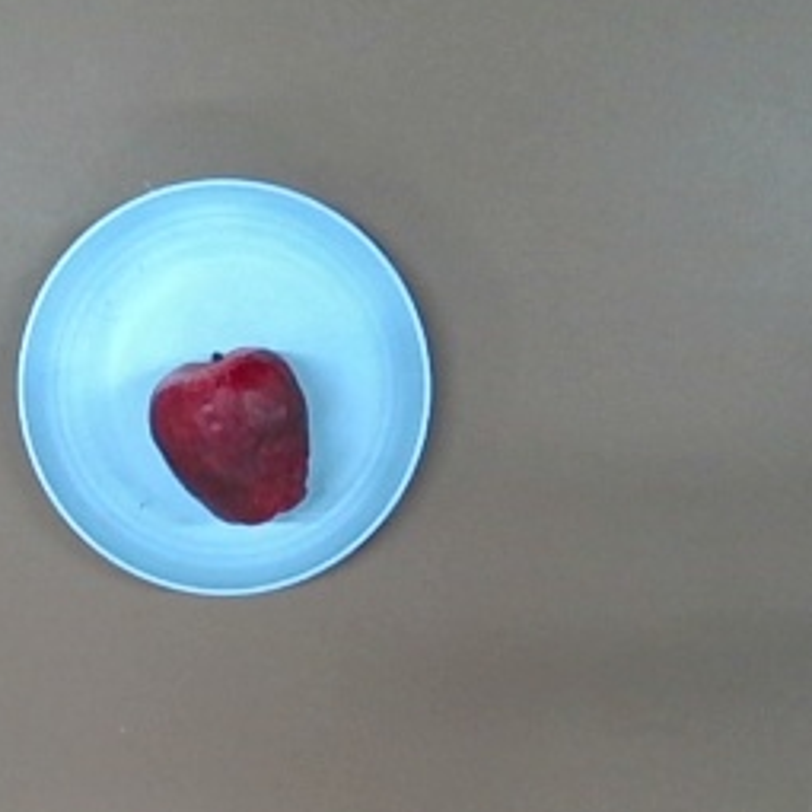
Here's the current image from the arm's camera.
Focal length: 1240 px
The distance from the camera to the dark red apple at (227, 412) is 22.0in.
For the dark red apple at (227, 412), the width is 2.6in.
